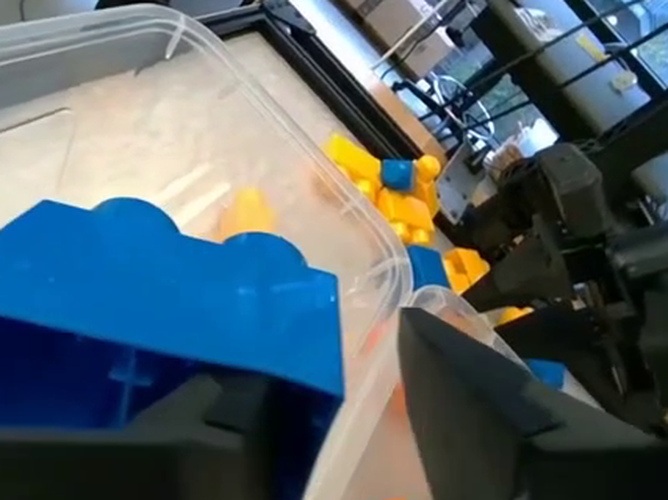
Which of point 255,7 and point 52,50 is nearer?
point 52,50

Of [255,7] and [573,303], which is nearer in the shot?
[573,303]

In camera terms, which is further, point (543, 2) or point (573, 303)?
point (543, 2)

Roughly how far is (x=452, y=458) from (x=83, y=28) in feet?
0.699

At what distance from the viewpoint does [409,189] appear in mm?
548

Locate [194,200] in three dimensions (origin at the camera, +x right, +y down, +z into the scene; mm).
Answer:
(-112, -39, 395)

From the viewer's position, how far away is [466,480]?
2.91 inches

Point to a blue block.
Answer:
(141,317)

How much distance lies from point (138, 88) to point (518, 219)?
420mm

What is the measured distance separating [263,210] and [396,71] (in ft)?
10.053

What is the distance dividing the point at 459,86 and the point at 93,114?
316.4cm

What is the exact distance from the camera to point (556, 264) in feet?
0.995

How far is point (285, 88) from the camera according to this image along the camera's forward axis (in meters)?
0.566

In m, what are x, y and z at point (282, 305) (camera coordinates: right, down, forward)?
(-0.010, 0.010, 0.093)

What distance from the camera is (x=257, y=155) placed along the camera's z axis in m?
0.474

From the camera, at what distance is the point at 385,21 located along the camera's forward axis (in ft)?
10.428

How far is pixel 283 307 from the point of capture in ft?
0.303

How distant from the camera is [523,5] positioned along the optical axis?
879 mm
